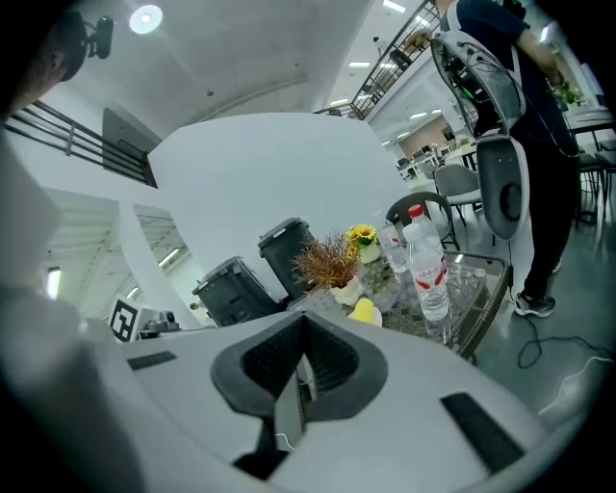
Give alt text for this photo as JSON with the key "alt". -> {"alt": "Fisheye view past a gripper toward a glass table with bottles and potted plants, with a person standing at the right"}
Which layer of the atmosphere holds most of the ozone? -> The stratosphere
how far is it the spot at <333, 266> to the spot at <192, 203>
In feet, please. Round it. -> The straight-line distance between the spot at <333, 266> and the spot at <192, 203> is 8ft.
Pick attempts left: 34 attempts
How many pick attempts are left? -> 34 attempts
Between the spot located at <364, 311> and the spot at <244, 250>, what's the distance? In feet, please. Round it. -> The 3D distance between the spot located at <364, 311> and the spot at <244, 250> comes to 6ft.
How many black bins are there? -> There are two black bins.
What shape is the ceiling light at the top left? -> Round
